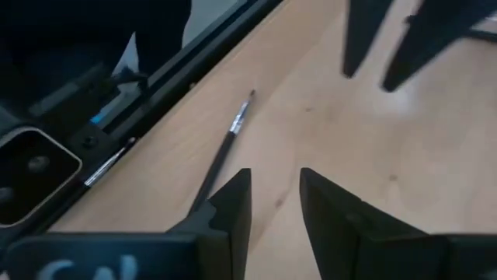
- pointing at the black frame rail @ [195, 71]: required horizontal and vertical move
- 4.8 cm left, 3.8 cm up
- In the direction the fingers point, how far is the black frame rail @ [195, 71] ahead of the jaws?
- 8.8 cm
